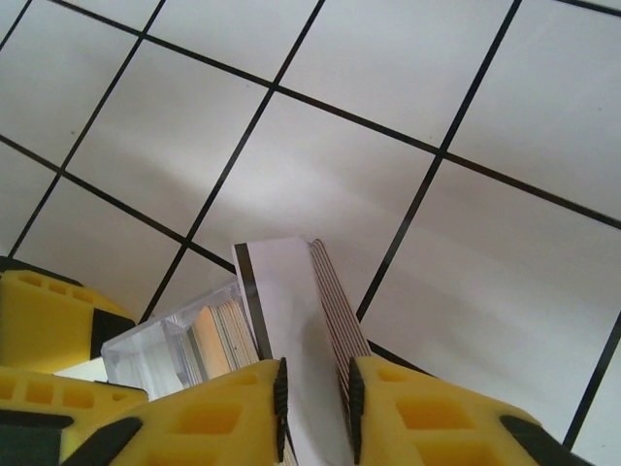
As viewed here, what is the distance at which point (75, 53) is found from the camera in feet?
0.819

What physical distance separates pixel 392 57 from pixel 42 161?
22.1 cm

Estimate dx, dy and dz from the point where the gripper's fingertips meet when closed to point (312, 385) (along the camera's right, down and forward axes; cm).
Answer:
(-0.1, 1.0, 2.2)

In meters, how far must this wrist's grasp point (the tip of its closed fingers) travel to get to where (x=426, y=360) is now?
0.098

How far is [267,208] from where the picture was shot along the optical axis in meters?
0.203

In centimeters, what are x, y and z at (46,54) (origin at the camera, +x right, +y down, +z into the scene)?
(-17.7, -12.2, 25.4)

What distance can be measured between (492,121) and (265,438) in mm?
184

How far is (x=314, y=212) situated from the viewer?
198 mm

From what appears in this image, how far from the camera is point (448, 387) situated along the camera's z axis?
7.2cm

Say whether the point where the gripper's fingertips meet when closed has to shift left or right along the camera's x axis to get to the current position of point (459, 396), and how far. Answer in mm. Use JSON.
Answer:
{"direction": "right", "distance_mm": 25}

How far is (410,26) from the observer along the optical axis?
207 millimetres

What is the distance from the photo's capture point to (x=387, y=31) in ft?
0.685

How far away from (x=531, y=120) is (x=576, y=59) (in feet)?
0.126

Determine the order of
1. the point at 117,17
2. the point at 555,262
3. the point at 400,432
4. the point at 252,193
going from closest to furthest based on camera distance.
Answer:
the point at 400,432 → the point at 555,262 → the point at 252,193 → the point at 117,17

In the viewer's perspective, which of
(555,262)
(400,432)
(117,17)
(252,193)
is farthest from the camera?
(117,17)

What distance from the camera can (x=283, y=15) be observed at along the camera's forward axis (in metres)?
0.224

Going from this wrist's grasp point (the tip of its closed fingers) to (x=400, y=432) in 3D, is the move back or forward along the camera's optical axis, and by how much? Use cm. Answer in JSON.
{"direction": "back", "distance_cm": 3.4}

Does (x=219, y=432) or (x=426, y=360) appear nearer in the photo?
(x=219, y=432)

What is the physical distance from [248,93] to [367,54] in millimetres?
69

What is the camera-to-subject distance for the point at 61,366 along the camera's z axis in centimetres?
18.4

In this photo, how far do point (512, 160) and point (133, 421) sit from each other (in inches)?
7.39

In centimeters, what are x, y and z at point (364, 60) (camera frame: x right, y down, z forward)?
(3.0, -9.6, 20.8)

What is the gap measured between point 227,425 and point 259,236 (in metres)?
0.134

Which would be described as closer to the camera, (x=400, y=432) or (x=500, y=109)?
(x=400, y=432)

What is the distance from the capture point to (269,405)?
0.224 feet

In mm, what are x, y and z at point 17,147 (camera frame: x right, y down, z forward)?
(-188, -58, 244)

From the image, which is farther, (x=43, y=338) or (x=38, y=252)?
(x=38, y=252)
